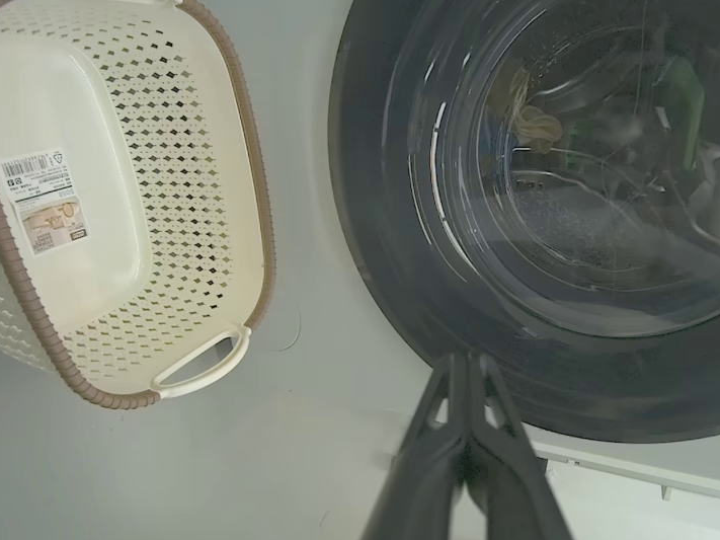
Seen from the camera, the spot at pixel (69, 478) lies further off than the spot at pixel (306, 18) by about 0.094 meters.
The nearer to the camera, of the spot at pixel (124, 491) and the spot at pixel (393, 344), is the spot at pixel (393, 344).
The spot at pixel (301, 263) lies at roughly 0.541 meters from the camera.
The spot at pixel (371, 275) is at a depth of 0.470 meters.
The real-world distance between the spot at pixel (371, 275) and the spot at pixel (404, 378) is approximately 0.133 meters.
